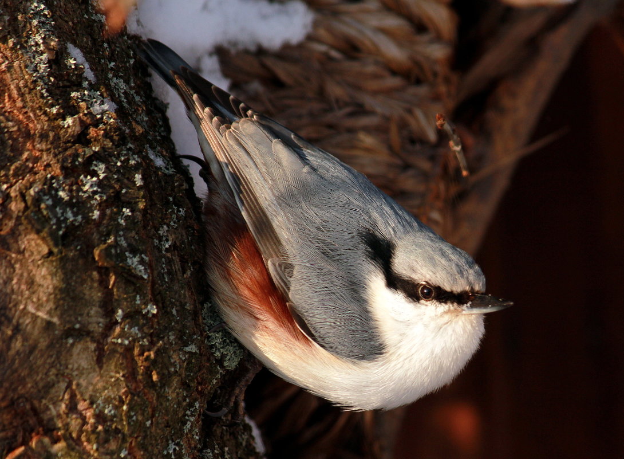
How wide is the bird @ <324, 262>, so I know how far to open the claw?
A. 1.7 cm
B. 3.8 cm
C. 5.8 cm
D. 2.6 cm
C
